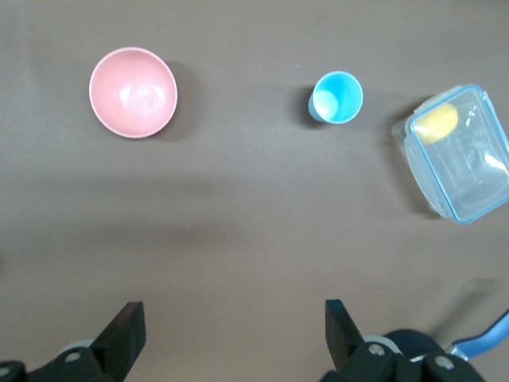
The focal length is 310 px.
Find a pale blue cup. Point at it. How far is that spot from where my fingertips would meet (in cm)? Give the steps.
Where the fingertips would meet: pixel (236, 304), depth ≈ 16.4 cm
Pale blue cup: pixel (335, 103), depth ≈ 53.8 cm
Forward = object depth - fingertip depth = 53.8 - 16.4 = 37.4 cm
Right of the fingertips ≈ 14.9 cm
Down from the fingertips ≈ -21.4 cm
Distance = sqrt(forward^2 + right^2 + down^2) = sqrt(37.4^2 + 14.9^2 + (-21.4)^2) = 45.6 cm
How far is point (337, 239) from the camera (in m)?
0.57
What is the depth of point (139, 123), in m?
0.51
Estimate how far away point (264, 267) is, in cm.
57.0
